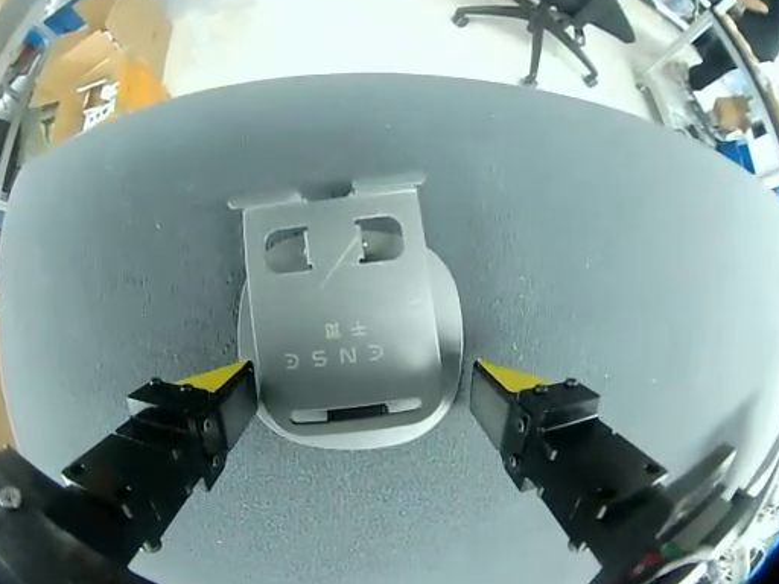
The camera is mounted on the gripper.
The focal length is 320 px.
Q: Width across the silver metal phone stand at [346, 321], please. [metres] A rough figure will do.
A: 0.09
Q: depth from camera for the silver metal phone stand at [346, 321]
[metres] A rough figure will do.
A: 0.10
